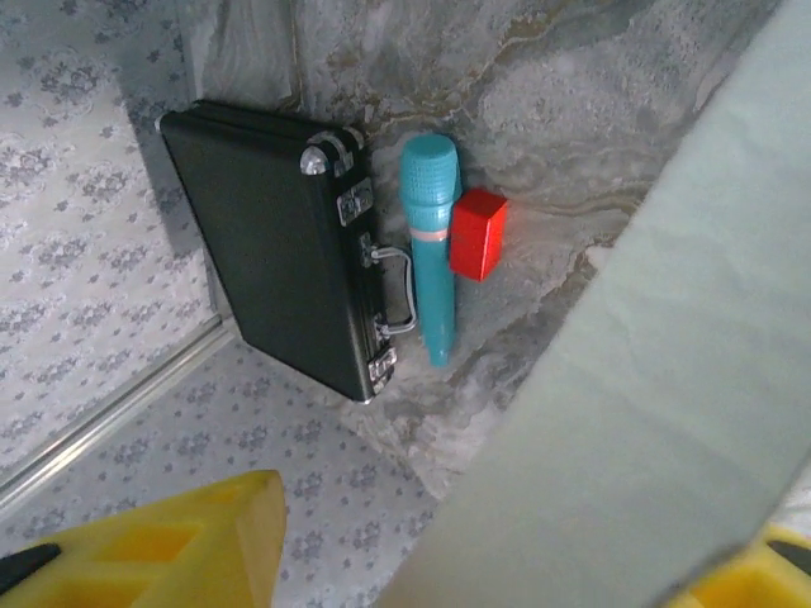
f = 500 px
**which direction should the gripper slide sideways so it gets farther from the red block located at (479, 212)?**
left

**To be horizontally centred in the wrist-camera photo, does the black case located at (276, 186) need to move right or left?**
right

